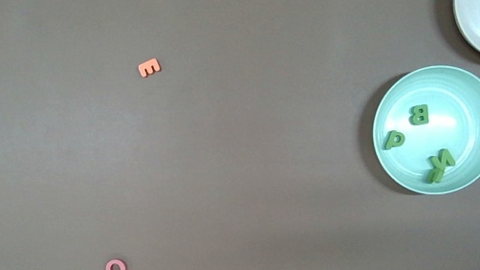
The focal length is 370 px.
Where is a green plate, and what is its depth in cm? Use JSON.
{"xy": [437, 126], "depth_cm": 58.5}
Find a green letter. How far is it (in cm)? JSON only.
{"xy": [420, 111], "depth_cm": 58.2}
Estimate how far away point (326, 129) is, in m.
0.596
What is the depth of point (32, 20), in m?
0.598
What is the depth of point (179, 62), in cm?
59.6
